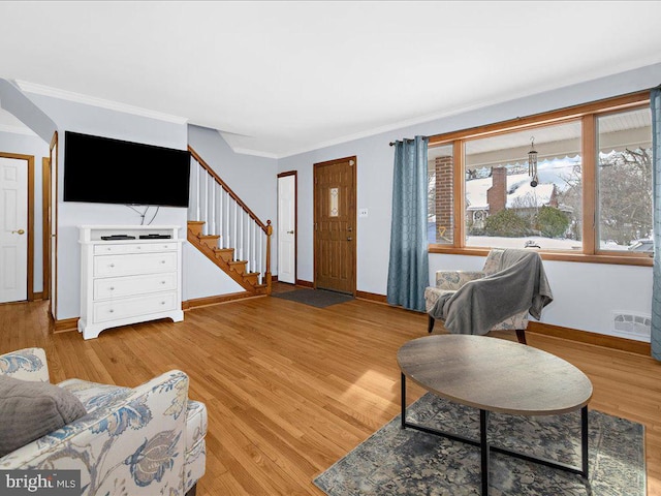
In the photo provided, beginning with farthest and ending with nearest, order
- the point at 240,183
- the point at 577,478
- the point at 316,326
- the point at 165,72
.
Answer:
the point at 240,183 → the point at 316,326 → the point at 165,72 → the point at 577,478

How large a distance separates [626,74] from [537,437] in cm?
314

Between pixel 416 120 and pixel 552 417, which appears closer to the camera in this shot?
pixel 552 417

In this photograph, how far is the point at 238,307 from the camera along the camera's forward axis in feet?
15.3

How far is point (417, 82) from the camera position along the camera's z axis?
3.25 m

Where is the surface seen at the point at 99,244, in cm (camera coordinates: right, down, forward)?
(-234, -4, 341)

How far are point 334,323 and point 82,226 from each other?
9.25 ft

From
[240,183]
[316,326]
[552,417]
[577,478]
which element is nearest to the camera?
[577,478]

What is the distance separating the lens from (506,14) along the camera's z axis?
2236 millimetres

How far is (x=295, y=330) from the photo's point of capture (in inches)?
144

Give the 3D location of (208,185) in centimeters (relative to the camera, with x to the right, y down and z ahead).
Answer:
(-187, -96, 514)

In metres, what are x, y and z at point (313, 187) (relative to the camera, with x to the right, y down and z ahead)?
(-0.30, -1.06, 5.88)

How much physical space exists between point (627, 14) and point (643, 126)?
47.8 inches

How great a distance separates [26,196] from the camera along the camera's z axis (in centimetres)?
486

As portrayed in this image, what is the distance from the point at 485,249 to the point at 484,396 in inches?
113

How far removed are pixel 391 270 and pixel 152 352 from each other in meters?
2.94

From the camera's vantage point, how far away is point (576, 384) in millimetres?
1450

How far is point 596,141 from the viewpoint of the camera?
125 inches

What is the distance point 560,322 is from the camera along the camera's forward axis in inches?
132

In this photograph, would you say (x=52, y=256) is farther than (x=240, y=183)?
No

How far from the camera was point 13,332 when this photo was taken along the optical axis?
3547mm

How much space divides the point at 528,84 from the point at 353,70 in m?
1.76

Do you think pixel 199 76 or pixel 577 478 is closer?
pixel 577 478
